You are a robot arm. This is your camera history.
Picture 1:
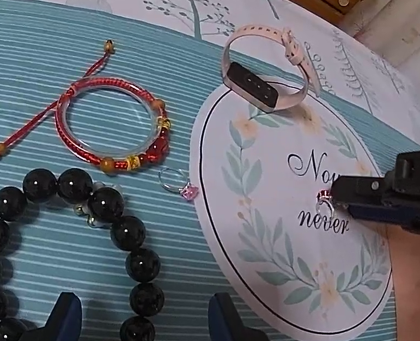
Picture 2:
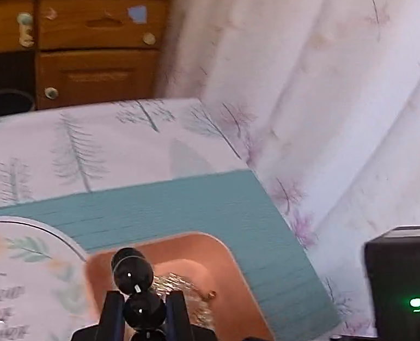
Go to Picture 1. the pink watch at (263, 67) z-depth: 10.7 inches
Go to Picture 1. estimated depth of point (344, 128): 11.4 inches
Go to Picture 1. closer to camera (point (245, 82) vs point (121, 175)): point (121, 175)
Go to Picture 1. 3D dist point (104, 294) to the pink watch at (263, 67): 8.5 inches
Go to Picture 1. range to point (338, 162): 10.3 inches
